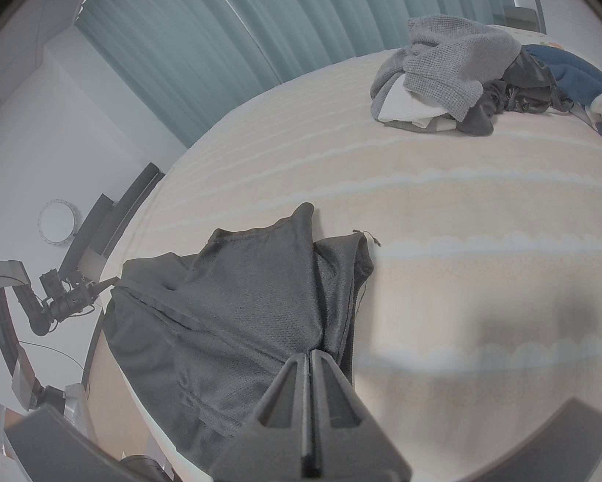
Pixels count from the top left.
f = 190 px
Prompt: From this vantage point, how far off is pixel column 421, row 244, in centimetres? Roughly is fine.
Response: That's 13 centimetres.

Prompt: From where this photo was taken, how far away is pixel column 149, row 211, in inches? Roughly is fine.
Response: Maybe 25 inches.

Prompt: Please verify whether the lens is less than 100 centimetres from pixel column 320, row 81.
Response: Yes

